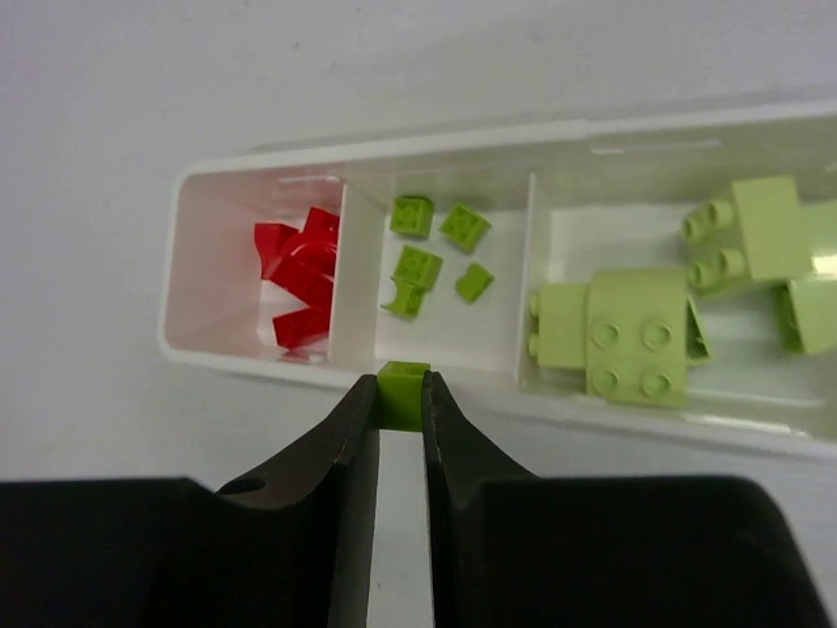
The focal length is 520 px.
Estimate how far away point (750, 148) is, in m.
0.163
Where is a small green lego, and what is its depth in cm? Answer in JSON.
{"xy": [403, 397], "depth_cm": 13.9}
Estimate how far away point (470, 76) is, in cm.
25.8
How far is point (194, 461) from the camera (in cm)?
32.3
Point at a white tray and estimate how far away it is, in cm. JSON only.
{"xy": [394, 147], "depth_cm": 20.1}
